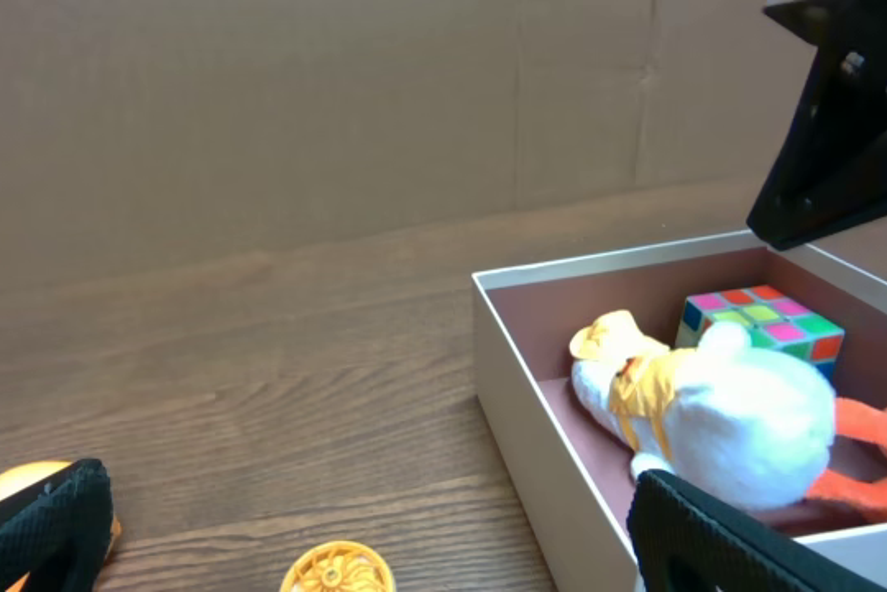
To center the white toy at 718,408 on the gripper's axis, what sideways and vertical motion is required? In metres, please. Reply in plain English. Aligning the claw with the white toy at 718,408 in the tool frame takes 0.153m right and 0.075m down.
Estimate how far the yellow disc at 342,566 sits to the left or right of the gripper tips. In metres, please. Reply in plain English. Relative to the jaws, the side-to-side position of the yellow disc at 342,566 is 0.014m left.
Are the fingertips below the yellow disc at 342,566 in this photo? Nope.
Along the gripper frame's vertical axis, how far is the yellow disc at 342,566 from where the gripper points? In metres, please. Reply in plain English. The up/down offset of the yellow disc at 342,566 from the tool axis, in gripper coordinates, is 0.141m down.
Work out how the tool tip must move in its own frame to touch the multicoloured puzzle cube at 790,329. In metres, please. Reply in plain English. Measured from the fingertips in the end effector's frame, the multicoloured puzzle cube at 790,329 lies 0.226m right, 0.069m down and 0.180m forward.
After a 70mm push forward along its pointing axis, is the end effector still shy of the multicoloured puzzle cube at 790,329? Yep.
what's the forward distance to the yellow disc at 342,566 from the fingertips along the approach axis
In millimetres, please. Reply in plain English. The forward distance from the fingertips along the approach axis to the yellow disc at 342,566 is 91mm.
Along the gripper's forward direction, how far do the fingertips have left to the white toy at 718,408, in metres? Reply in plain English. The axial distance from the jaws to the white toy at 718,408 is 0.118m.
